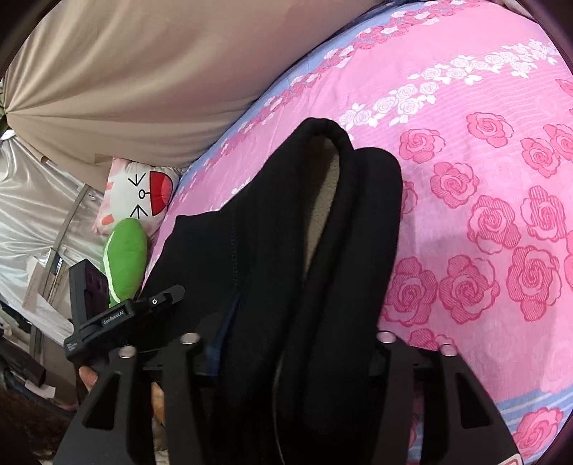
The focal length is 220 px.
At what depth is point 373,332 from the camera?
0.253ft

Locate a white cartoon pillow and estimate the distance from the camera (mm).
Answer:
(143, 190), 742 mm

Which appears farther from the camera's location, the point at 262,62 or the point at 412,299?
the point at 262,62

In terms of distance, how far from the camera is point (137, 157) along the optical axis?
0.70 metres

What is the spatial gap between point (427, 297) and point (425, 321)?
1.2 centimetres

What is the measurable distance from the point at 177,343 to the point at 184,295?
16.6cm

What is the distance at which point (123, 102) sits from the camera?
416 millimetres

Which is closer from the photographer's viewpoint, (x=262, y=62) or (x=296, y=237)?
(x=296, y=237)

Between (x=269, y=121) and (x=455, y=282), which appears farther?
(x=269, y=121)

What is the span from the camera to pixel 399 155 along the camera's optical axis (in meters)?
0.13

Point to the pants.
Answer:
(279, 233)

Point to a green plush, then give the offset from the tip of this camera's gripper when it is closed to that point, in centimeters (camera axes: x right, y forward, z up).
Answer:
(125, 261), offset (-54.2, 46.4, -3.0)

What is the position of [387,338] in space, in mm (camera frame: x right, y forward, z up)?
(42, 80, -41)

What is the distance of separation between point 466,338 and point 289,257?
8.9 cm

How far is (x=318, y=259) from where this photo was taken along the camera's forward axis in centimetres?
9.6

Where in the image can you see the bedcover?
(484, 179)

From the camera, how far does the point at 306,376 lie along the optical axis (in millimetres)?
73

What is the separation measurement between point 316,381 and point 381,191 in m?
0.09

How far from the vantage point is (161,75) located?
36.4 centimetres

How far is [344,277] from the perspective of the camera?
3.46 inches

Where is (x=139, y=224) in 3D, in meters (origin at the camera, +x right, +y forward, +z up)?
(-0.551, 0.689, 0.065)

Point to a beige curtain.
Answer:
(143, 72)
